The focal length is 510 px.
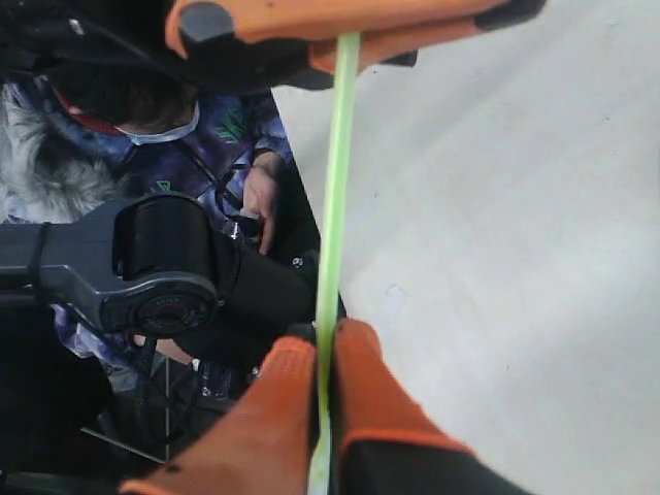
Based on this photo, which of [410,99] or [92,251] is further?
[410,99]

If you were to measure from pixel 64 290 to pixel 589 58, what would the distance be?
0.394 m

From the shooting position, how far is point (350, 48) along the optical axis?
10.3 cm

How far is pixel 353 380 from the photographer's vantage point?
8.9 cm

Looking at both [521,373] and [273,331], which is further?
[273,331]

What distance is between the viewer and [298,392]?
0.084 metres

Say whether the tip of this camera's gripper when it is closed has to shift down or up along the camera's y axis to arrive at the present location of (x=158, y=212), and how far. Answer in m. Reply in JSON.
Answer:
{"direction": "up", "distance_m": 0.041}

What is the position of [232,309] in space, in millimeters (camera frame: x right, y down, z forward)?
(-68, 60, 363)

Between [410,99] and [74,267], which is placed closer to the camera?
[74,267]

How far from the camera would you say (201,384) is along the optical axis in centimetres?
43.0

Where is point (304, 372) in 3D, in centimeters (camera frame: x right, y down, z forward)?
(-0.4, 2.6, 9.0)

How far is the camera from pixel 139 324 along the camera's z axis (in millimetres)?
326

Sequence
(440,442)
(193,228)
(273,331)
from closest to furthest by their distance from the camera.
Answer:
(440,442), (193,228), (273,331)

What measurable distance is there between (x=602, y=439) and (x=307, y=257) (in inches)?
10.10

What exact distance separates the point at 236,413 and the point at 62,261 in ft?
0.923

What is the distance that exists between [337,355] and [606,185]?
288mm

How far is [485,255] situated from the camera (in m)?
0.359

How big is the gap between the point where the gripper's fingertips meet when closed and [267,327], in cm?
27.6

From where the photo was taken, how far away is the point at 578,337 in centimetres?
29.4

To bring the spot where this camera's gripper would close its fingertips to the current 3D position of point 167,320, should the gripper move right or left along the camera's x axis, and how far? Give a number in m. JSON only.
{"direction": "left", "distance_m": 0.104}

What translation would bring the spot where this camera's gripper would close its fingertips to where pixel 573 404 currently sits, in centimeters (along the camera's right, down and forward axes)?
(13.5, 6.6, 16.1)

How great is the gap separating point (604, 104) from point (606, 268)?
120 mm

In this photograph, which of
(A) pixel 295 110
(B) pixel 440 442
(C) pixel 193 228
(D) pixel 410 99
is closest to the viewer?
(B) pixel 440 442

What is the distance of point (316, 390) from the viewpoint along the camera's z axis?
0.094 meters

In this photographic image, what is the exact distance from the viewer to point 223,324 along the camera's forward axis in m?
0.370

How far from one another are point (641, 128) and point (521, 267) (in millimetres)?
114

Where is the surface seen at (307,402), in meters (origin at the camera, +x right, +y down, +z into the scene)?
(-0.003, 0.029, 0.083)
